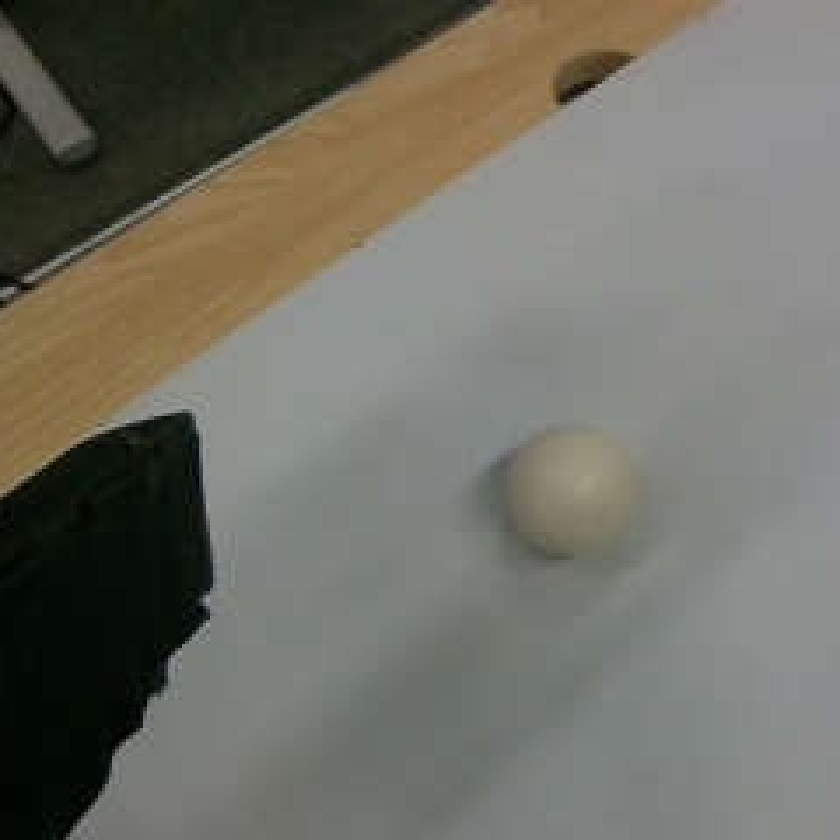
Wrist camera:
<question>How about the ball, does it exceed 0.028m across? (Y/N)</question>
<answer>Y</answer>
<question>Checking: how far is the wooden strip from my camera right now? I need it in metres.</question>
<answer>0.328m</answer>
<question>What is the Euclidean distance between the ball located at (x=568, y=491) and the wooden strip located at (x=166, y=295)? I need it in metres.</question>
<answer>0.211m</answer>
